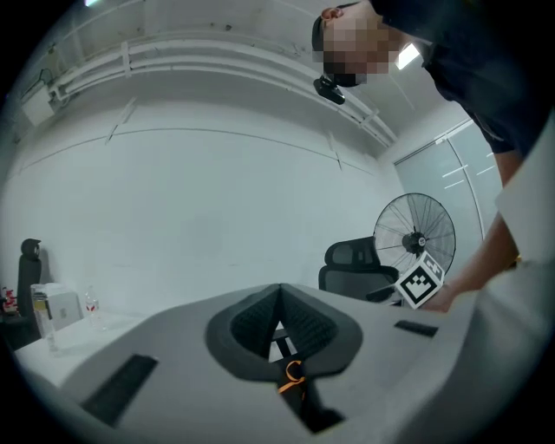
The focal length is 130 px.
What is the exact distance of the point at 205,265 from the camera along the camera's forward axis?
707 mm

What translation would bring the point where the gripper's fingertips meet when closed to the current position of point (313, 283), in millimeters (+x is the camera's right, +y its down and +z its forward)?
(278, 430, 837)

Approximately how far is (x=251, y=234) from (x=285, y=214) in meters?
0.30

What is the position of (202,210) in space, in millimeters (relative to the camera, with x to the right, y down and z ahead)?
(-477, -72, 773)

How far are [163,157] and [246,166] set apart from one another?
0.65 m

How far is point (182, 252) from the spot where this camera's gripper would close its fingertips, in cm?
81.1

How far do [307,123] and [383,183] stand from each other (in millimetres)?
1736

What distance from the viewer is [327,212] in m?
1.18

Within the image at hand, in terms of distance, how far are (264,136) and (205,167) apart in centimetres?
63.7

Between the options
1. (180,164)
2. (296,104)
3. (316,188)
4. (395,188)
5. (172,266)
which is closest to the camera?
(172,266)

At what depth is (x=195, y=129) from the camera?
0.87 metres

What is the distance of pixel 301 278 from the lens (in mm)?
920

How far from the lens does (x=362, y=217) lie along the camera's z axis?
1386 millimetres

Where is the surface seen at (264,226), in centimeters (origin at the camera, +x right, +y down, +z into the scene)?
(-8.4, 3.7, 91.0)

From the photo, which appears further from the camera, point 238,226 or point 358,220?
point 358,220

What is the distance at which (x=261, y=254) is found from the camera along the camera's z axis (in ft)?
2.80

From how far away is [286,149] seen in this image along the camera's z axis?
3.859 ft

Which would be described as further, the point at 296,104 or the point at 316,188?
the point at 296,104

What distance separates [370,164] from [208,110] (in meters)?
2.51

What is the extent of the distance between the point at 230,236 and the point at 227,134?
2.860 feet

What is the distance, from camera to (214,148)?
89.7 cm

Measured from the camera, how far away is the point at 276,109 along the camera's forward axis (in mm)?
1316

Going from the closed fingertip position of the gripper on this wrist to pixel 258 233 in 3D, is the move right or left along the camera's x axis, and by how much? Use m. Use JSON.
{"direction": "left", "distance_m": 0.131}

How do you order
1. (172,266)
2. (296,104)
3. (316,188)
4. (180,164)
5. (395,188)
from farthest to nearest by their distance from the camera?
(395,188), (296,104), (316,188), (180,164), (172,266)

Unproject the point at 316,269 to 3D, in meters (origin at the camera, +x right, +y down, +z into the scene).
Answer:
(0.321, 0.384, 0.989)

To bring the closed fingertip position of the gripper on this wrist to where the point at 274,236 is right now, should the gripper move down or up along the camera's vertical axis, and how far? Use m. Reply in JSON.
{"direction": "down", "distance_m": 0.052}
